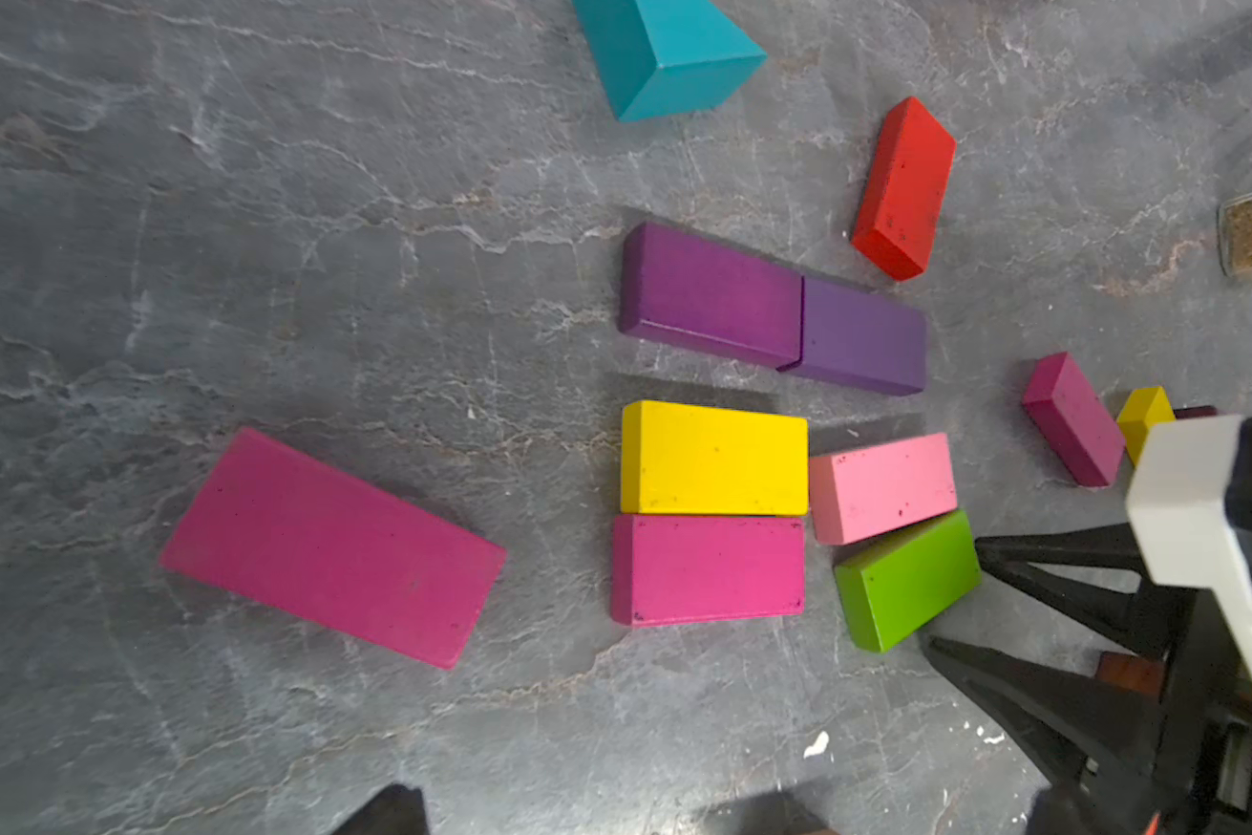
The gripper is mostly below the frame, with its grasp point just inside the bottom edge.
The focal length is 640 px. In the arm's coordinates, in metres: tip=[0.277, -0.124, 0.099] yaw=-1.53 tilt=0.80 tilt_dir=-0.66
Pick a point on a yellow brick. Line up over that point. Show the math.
Yellow brick: pixel (707, 459)
Spot straight below the gripper: (533, 683)
Offset right in the image ≈ 0.045 m
Offset up in the image ≈ 0.057 m
Image right, in the arm's axes = (cos(yaw), sin(yaw)) = (cos(-1.53), sin(-1.53)) = (0.041, -0.999)
Image up, in the arm's axes = (-sin(yaw), cos(yaw)) = (0.999, 0.041)
Move = offset right * image right + offset up * image up = 0.045 * (0.041, -0.999) + 0.057 * (0.999, 0.041) = (0.059, -0.043) m
Goal = tip + move = (0.277, -0.124) + (0.059, -0.043) = (0.336, -0.167) m
Distance to move = sqrt(0.059^2 + (-0.043)^2) = 0.073 m
Lined up before moving (within 0.02 m)? 0.073 >= 0.02, so no
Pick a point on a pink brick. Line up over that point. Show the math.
Pink brick: pixel (885, 486)
Spot straight below the gripper: (533, 683)
Offset right in the image ≈ 0.119 m
Offset up in the image ≈ 0.052 m
Image right, in the arm's axes = (cos(yaw), sin(yaw)) = (cos(-1.53), sin(-1.53)) = (0.041, -0.999)
Image up, in the arm's axes = (-sin(yaw), cos(yaw)) = (0.999, 0.041)
Move = offset right * image right + offset up * image up = 0.119 * (0.041, -0.999) + 0.052 * (0.999, 0.041) = (0.057, -0.117) m
Goal = tip + move = (0.277, -0.124) + (0.057, -0.117) = (0.334, -0.241) m
Distance to move = sqrt(0.057^2 + (-0.117)^2) = 0.130 m
Lined up before moving (within 0.02 m)? 0.130 >= 0.02, so no
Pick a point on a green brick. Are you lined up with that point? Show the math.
Green brick: pixel (911, 574)
Spot straight below the gripper: (533, 683)
Offset right in the image ≈ 0.132 m
Offset up in the image ≈ 0.023 m
Image right, in the arm's axes = (cos(yaw), sin(yaw)) = (cos(-1.53), sin(-1.53)) = (0.041, -0.999)
Image up, in the arm's axes = (-sin(yaw), cos(yaw)) = (0.999, 0.041)
Move = offset right * image right + offset up * image up = 0.132 * (0.041, -0.999) + 0.023 * (0.999, 0.041) = (0.028, -0.131) m
Goal = tip + move = (0.277, -0.124) + (0.028, -0.131) = (0.305, -0.255) m
Distance to move = sqrt(0.028^2 + (-0.131)^2) = 0.134 m
Lined up (within 0.02 m)? 0.134 >= 0.02, so no
